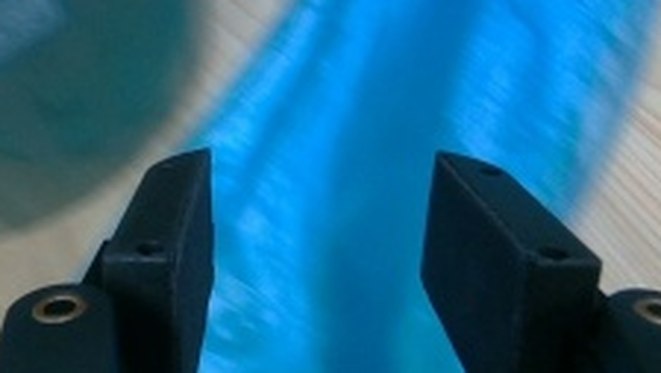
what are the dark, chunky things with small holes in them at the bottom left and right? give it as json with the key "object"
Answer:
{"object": "gripper fingers"}
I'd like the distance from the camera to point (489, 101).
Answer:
I'd say 20.3 centimetres.
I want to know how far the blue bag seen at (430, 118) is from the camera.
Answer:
Looks like 19.9 centimetres.
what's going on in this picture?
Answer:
a black two-fingered gripper is held open over a shiny blue plastic-looking item on a pale wood-look surface, with a blurry dark green rounded thing in the top left corner.
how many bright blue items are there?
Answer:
there's one bright blue item.
